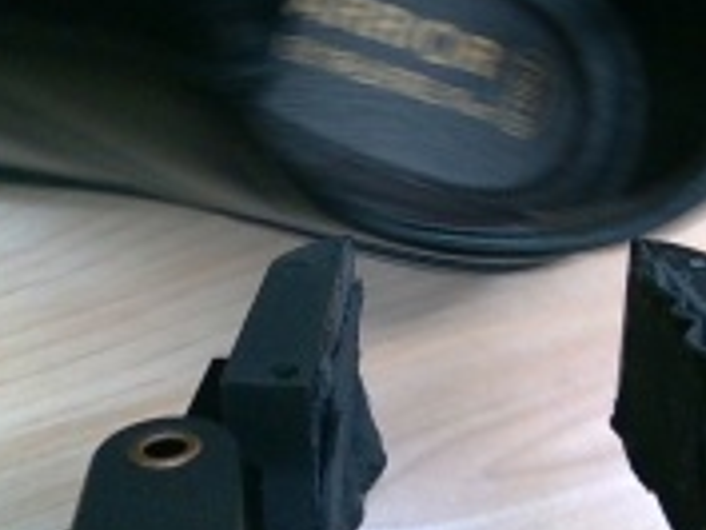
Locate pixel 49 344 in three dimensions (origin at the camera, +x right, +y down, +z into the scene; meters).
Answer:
(-0.068, 0.018, 0.201)

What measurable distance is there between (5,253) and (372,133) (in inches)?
3.45

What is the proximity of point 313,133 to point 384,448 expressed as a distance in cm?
8.2

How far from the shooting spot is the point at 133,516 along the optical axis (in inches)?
2.54

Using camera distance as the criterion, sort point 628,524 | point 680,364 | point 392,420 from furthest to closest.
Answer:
point 628,524 > point 392,420 > point 680,364

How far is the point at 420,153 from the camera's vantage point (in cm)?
21.1

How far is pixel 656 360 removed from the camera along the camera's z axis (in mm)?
97

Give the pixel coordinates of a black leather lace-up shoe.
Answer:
[440, 41]

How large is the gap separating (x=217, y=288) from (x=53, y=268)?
37 mm

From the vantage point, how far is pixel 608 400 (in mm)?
240

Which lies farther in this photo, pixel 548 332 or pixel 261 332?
pixel 548 332

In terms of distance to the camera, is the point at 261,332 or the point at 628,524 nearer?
the point at 261,332

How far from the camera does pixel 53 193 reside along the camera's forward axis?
7.88 inches

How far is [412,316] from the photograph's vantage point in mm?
223

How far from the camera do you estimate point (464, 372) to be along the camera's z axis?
0.23 m

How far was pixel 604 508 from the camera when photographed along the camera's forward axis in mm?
241

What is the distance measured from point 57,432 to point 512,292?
0.12 metres

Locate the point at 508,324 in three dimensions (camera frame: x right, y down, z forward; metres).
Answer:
(0.042, 0.016, 0.230)
